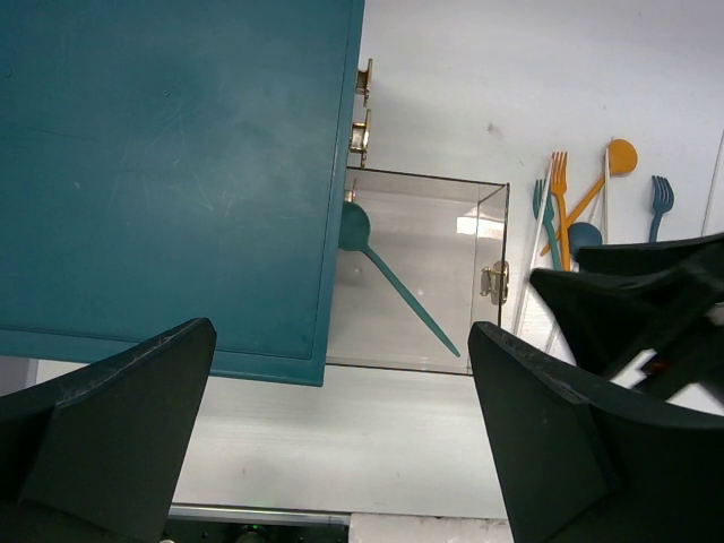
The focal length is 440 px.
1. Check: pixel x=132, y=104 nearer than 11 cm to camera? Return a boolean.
false
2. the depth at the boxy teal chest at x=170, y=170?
roughly 26.1 cm
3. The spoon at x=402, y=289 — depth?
roughly 49.1 cm
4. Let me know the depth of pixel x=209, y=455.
roughly 46.5 cm
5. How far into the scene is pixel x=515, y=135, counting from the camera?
roughly 51.6 cm
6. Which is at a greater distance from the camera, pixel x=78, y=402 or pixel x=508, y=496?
pixel x=508, y=496
